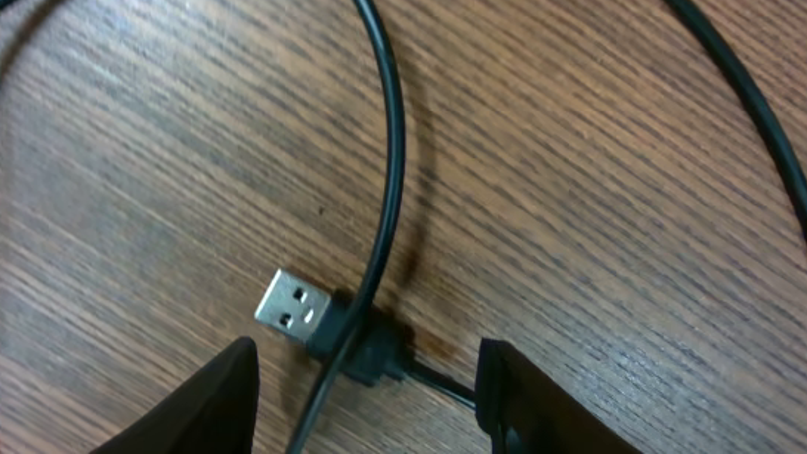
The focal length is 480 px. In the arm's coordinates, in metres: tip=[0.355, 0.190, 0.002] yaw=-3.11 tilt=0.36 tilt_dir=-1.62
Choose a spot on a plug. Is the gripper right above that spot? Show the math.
Plug: pixel (306, 312)
Spot straight below the gripper: (373, 346)
Offset right in the picture ≈ -0.015 m
Offset up in the picture ≈ 0.006 m
Picture right, in the arm's axes = (cos(yaw), sin(yaw)) = (cos(-3.11), sin(-3.11)) = (-1.000, -0.032)
Picture up, in the arm's axes = (-sin(yaw), cos(yaw)) = (0.032, -1.000)
Move = offset right * picture right + offset up * picture up = -0.015 * (-1.000, -0.032) + 0.006 * (0.032, -1.000) = (0.015, -0.006) m
New position = tip + move = (0.355, 0.190) + (0.015, -0.006) = (0.370, 0.184) m
Length of the move = sqrt(0.015^2 + (-0.006)^2) = 0.016 m
Lined up (within 0.02 m)? 0.016 < 0.02, so yes
